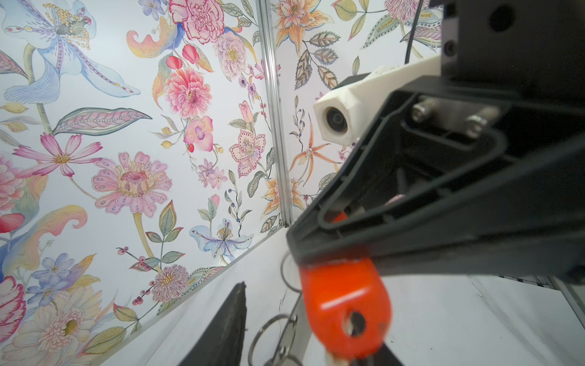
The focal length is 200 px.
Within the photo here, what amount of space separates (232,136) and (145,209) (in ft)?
1.04

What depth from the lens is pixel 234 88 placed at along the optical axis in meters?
0.68

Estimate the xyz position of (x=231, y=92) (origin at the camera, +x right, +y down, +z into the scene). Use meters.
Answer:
(-0.189, -0.259, 0.669)

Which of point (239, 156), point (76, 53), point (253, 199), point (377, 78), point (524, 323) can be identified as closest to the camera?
point (377, 78)

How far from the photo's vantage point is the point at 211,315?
0.46m

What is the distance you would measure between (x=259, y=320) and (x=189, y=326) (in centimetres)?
15.1

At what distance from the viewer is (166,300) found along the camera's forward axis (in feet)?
1.74

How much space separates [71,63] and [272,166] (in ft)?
1.95

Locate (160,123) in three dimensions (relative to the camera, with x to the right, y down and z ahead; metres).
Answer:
(-0.321, -0.127, 0.511)

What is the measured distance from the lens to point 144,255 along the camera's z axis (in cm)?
49.4

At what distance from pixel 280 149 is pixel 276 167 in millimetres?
72

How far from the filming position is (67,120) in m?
0.38

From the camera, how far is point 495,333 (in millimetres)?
350

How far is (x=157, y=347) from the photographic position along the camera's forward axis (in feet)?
1.32

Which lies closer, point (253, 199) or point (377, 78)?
point (377, 78)

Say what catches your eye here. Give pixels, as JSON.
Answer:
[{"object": "silver key", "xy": [334, 360]}]

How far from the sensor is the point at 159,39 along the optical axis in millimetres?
500

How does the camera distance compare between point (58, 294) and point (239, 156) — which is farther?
point (239, 156)
